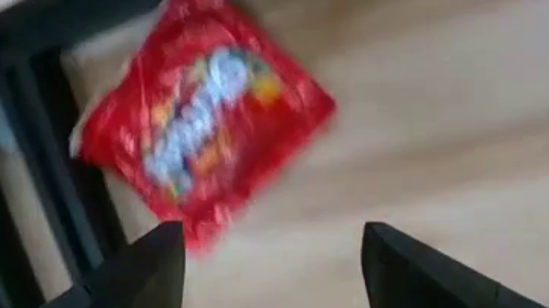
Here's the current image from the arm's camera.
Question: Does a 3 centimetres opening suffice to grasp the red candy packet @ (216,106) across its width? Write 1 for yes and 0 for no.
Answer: 0

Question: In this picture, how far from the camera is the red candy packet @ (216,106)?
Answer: about 0.175 metres

